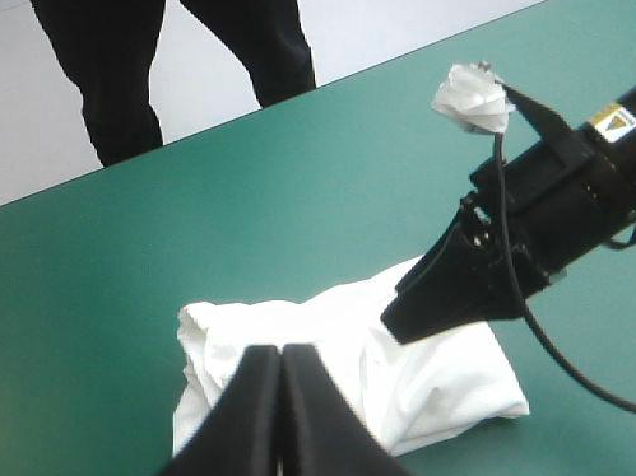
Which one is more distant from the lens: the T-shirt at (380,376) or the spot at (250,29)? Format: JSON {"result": "spot at (250,29)"}
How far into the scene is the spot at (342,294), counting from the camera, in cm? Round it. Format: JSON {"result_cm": 56}
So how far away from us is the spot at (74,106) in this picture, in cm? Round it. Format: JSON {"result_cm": 191}
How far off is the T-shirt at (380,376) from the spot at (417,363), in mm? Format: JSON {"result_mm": 32}
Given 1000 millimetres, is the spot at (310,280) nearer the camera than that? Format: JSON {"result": true}
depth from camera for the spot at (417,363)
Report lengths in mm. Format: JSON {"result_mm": 520}
